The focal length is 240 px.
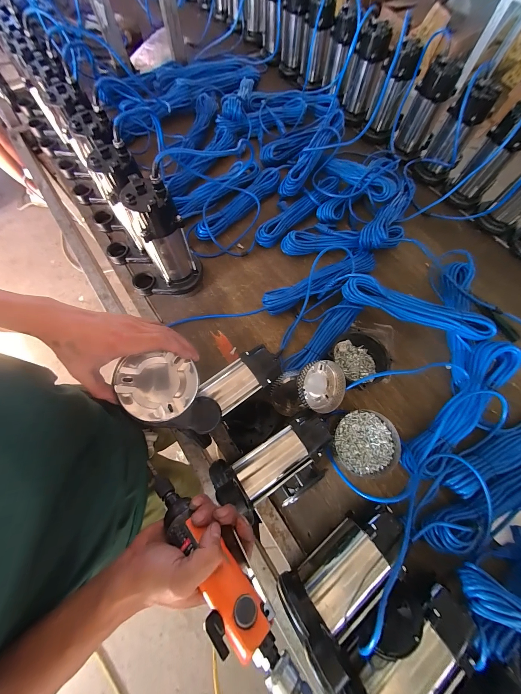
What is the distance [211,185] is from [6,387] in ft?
2.466

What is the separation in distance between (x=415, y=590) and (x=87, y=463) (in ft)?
1.899

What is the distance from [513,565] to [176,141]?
1414 millimetres

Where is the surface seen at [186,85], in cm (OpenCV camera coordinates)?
(-28.0, -98.9, 91.8)

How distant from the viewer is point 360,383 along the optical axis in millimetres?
510

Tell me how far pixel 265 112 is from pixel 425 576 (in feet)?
4.630

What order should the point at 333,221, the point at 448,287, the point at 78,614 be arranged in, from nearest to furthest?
the point at 78,614 → the point at 448,287 → the point at 333,221

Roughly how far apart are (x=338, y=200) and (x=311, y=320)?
0.421 metres

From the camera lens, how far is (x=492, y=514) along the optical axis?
18.27 inches

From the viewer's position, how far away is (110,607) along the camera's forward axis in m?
0.216

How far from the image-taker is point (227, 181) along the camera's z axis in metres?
0.769

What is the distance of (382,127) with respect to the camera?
92.6 centimetres

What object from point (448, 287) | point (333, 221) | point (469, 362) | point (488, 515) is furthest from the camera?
point (333, 221)

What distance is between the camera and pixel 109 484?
33.8 centimetres

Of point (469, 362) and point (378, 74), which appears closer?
point (469, 362)

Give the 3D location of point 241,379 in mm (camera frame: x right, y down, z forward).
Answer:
(-40, 69, 513)

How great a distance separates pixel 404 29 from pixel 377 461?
1114 millimetres

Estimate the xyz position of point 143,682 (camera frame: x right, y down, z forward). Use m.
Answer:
(-0.490, 1.406, 1.018)

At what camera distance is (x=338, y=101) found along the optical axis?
0.973 meters

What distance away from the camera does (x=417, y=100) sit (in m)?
0.776

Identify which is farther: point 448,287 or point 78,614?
point 448,287

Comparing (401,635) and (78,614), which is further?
(401,635)

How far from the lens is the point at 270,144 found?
0.828 meters
